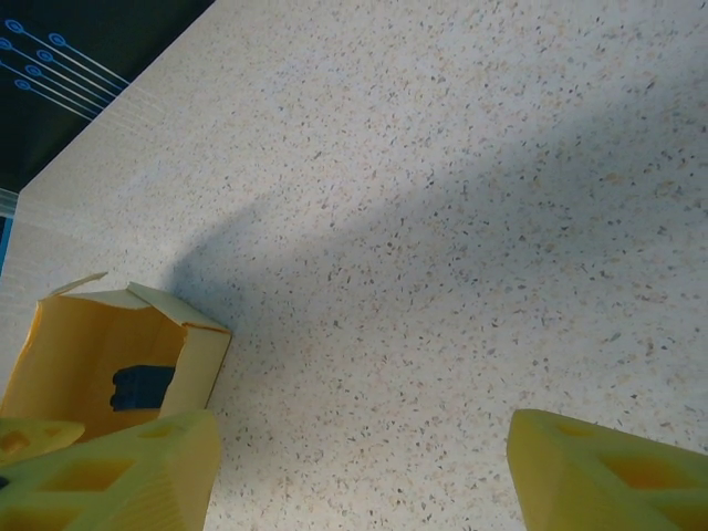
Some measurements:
Operator: if the hand moves 400 mm straight ahead, does it still fall short of the paper box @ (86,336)
A: Yes
B: No
Robot: B
Operator: So is the paper box left of the fingers, or right of them?
A: right
B: left
Robot: B
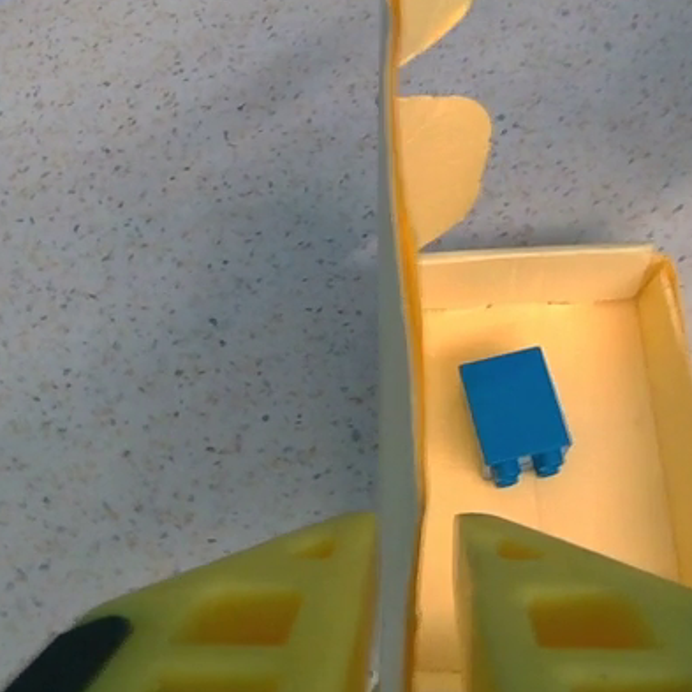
Operator: if the hand moves 60 mm straight ahead, does it still fall short of the blue toy brick
A: No
B: Yes
Robot: B
Operator: So is the blue toy brick left of the fingers, or right of them?
A: right
B: left
Robot: A
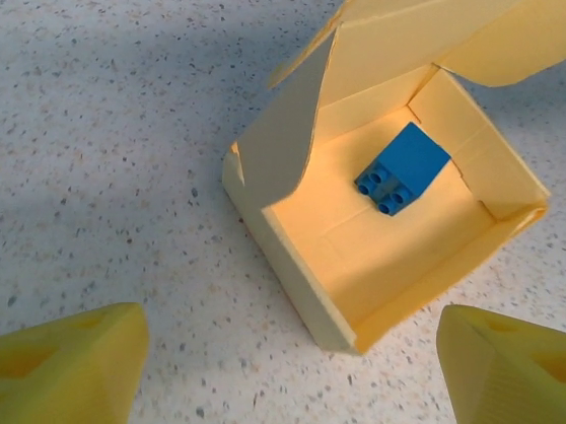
Operator: if the hand moves 320 mm straight ahead, does it still fall short of the blue toy brick
A: No
B: Yes
Robot: A
Operator: So is the blue toy brick left of the fingers, or right of them?
A: right
B: left
Robot: A
